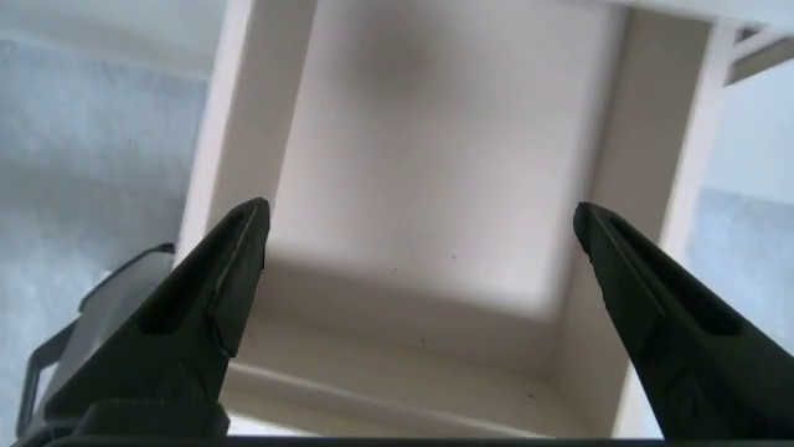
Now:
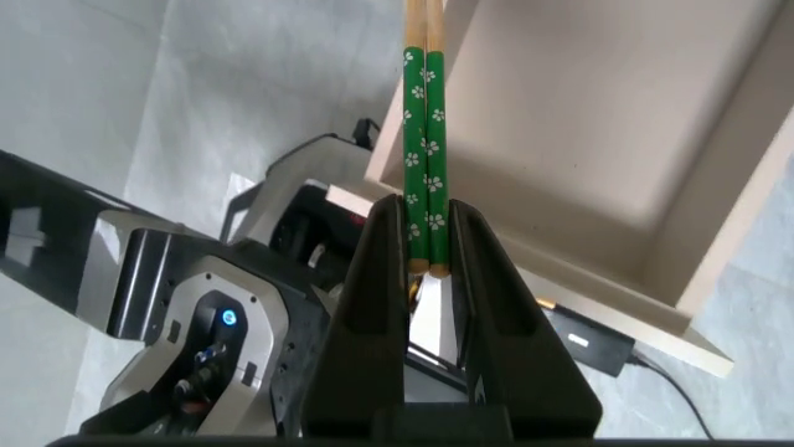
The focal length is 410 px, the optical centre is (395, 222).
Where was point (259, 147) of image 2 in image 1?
[88, 261]
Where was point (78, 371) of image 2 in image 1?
out of view
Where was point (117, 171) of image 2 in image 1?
out of view
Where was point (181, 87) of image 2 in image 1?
out of view
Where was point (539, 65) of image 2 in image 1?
[388, 145]
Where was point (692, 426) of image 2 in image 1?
out of view
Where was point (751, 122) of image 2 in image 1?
[630, 195]
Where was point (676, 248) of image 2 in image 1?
[586, 352]
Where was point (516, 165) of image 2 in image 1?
[386, 266]
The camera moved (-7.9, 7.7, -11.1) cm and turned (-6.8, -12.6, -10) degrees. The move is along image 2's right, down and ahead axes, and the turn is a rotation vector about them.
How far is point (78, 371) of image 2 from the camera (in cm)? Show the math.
In image 1: out of view, so can't triangulate
Estimated depth: about 145.4 cm
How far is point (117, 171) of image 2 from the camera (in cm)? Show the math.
In image 1: out of view, so can't triangulate
Estimated depth: about 116.4 cm
